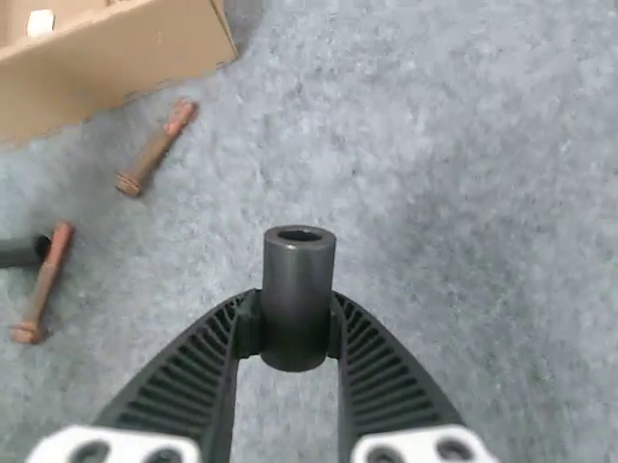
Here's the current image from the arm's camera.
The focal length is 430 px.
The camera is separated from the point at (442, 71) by 279 millimetres.
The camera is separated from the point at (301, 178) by 268 millimetres.
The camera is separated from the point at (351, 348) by 104 millimetres.
